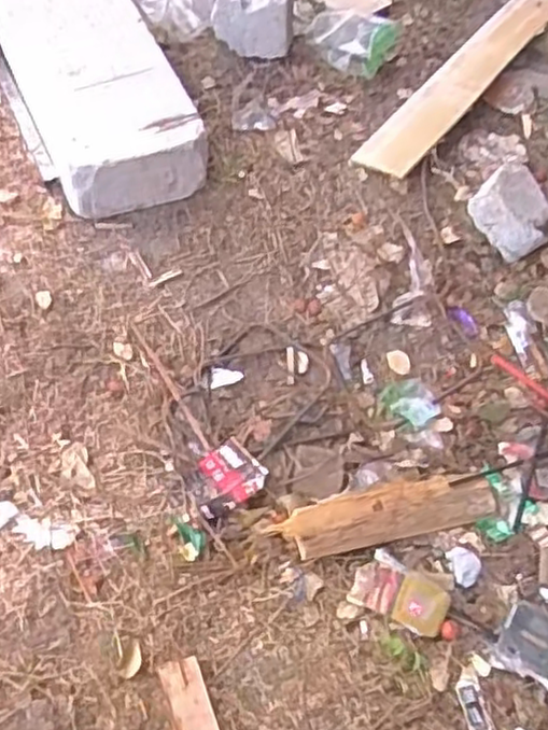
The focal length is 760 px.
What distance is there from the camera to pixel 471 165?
1.19m

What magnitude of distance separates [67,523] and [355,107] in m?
0.80

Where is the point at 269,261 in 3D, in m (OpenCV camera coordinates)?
(-0.006, -0.143, 1.063)

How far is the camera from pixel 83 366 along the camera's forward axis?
0.94m

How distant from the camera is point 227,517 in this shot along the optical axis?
854mm

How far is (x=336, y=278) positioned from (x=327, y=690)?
1.783ft

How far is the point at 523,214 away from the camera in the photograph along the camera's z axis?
107.4 cm

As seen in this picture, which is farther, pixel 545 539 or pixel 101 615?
pixel 545 539

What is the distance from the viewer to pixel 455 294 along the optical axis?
1.07 meters

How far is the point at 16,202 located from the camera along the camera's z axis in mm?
1053

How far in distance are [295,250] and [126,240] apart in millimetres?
234

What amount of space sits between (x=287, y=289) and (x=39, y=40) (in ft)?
1.67

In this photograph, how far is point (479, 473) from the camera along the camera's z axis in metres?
0.92

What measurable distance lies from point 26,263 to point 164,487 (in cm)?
36.4

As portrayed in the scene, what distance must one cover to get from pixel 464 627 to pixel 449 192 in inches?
24.87

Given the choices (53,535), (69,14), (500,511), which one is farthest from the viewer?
(69,14)

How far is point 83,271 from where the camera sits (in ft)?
3.30

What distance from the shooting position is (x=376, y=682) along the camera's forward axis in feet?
2.52

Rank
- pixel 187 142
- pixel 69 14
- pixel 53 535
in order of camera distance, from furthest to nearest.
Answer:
pixel 69 14 > pixel 187 142 > pixel 53 535

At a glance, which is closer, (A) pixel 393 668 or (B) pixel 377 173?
(A) pixel 393 668

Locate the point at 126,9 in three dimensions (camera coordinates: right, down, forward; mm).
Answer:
(-217, -520, 1136)

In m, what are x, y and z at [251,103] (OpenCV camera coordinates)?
(-0.036, -0.408, 1.217)

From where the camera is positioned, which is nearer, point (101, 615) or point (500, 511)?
point (101, 615)
